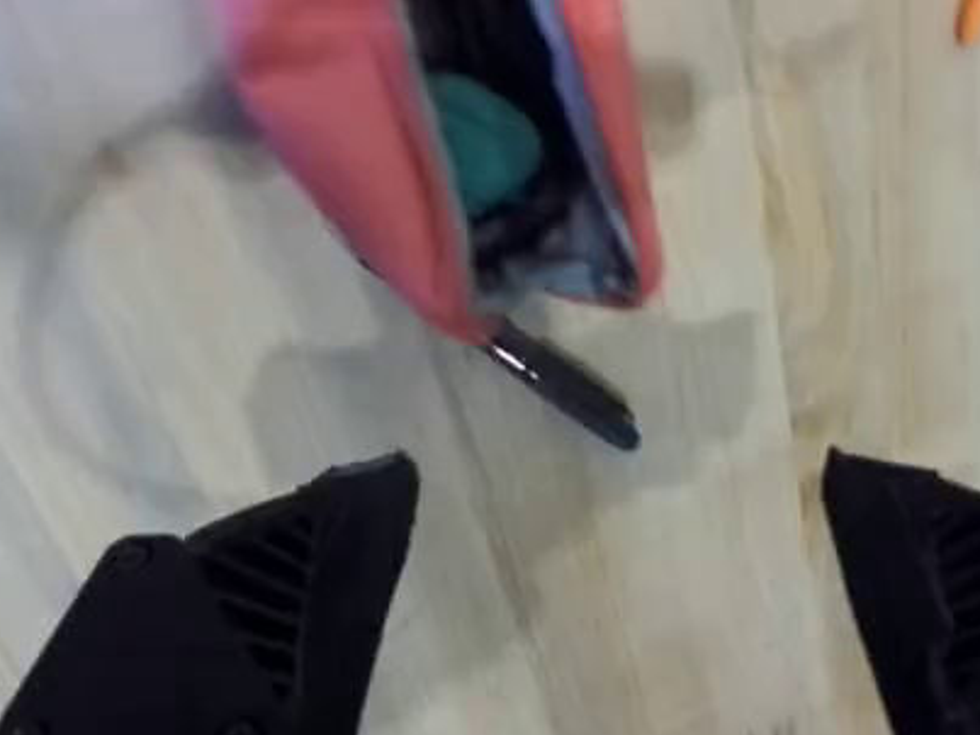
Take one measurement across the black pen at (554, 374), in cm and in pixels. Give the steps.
Real size ~ 7.1 cm
Edge pixels: (497, 334), (640, 436)
Apparent size = sqrt((640 - 497)**2 + (436 - 334)**2) = 176 px
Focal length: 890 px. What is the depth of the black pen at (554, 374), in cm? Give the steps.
Depth = focal length * real size / apparent size = 890 * 7.1 / 176 = 35.9 cm
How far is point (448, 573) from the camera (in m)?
0.37
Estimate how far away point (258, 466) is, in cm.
32.8
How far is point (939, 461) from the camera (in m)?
0.41
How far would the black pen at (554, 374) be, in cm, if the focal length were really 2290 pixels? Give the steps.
Depth = focal length * real size / apparent size = 2290 * 7.1 / 176 = 92.4 cm
